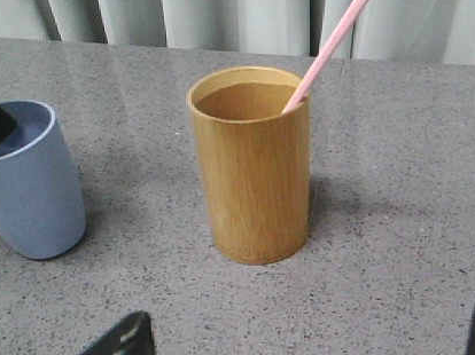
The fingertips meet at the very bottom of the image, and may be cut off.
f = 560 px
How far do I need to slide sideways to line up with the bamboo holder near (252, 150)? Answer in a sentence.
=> To line the gripper up with the bamboo holder, it needs to move 4.1 cm to the left.
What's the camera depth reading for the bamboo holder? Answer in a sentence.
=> From the viewpoint of this photo, the bamboo holder is 36.0 cm away.
